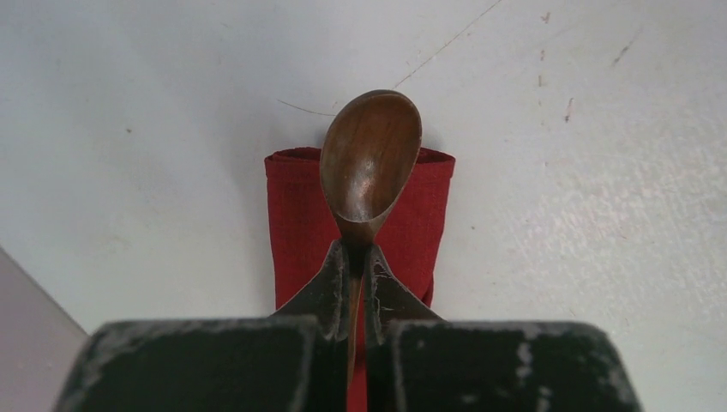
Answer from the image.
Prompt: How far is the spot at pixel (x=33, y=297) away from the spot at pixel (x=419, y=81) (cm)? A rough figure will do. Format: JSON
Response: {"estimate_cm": 31}

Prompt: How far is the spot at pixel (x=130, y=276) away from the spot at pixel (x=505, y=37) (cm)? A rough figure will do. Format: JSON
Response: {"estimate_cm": 27}

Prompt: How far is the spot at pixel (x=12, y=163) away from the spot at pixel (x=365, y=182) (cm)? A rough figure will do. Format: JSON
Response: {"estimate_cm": 24}

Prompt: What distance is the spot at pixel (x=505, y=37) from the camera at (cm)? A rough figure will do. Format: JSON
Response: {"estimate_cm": 17}

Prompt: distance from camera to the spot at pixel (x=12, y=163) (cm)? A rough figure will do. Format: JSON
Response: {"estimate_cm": 23}

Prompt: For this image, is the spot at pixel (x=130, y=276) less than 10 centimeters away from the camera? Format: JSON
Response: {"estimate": false}

